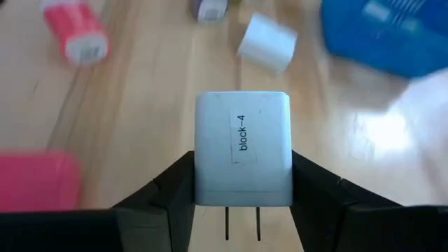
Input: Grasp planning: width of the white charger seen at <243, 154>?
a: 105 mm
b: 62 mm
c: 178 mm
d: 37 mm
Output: d: 37 mm
